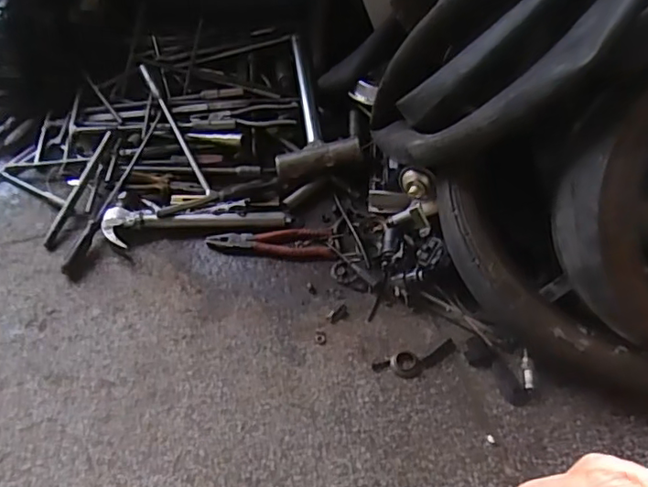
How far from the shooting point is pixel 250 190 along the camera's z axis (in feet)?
3.093

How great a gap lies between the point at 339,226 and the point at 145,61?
504 millimetres

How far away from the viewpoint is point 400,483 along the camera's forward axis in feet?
2.210

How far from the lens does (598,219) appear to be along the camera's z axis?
61.9 cm

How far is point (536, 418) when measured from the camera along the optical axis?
0.731 m

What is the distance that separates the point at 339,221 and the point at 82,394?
1.499 feet

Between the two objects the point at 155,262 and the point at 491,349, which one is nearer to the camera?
the point at 491,349

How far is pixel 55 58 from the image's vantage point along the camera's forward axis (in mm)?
1096

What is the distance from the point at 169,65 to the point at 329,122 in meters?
0.336

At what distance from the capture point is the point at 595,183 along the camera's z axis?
24.28 inches

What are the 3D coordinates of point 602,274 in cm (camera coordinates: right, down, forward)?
(30.7, 3.4, 62.3)

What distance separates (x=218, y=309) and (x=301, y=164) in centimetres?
28.7

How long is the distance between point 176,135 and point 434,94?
0.474m

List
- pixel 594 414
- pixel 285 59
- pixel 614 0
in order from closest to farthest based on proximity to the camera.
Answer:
pixel 614 0 → pixel 594 414 → pixel 285 59

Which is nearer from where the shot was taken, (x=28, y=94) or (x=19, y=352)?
(x=19, y=352)

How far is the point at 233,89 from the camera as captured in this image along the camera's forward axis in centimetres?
107.0

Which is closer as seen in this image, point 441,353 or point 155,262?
point 441,353

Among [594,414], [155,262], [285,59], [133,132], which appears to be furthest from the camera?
[285,59]

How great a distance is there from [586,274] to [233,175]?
0.577m

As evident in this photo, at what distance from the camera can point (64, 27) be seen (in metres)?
1.081

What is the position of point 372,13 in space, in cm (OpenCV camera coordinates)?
(8.8, -42.4, 104.1)

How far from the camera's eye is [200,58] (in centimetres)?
114.0

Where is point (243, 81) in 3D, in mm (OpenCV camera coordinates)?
(-158, -317, 1103)
